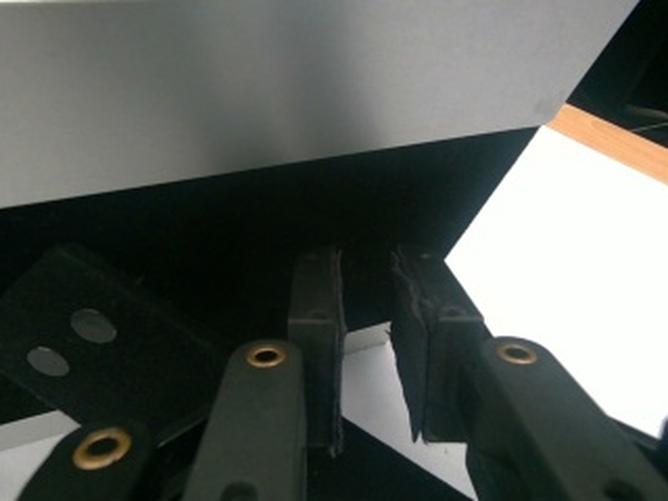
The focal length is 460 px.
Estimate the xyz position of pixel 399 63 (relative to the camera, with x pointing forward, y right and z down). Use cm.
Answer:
(8.5, 1.2, -3.5)

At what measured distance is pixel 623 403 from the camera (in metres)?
0.189

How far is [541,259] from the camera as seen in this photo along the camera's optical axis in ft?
0.795

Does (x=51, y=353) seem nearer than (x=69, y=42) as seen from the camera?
No

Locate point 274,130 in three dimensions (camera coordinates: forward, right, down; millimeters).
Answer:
(87, -12, -23)

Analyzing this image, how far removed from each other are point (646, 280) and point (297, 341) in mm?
236

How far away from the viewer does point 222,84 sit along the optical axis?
76 mm

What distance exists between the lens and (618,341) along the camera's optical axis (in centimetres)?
21.1

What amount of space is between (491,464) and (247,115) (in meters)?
0.070

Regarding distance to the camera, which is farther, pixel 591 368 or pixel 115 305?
pixel 591 368

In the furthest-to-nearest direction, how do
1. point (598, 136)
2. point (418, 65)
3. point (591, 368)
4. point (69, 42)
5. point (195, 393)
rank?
1. point (598, 136)
2. point (591, 368)
3. point (195, 393)
4. point (418, 65)
5. point (69, 42)

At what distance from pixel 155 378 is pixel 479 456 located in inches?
2.94

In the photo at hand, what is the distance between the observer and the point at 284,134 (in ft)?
0.293

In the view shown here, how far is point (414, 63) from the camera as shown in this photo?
0.284ft

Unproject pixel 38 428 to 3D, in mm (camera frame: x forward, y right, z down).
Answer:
(150, -100, 60)

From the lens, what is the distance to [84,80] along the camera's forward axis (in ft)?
0.218

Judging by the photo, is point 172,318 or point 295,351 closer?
point 295,351

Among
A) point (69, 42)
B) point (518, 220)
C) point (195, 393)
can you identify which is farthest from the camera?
point (518, 220)

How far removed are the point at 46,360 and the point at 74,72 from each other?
0.072 metres

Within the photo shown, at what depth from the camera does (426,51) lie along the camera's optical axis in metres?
0.085

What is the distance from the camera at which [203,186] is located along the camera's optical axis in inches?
3.77

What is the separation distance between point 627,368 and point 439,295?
168 millimetres
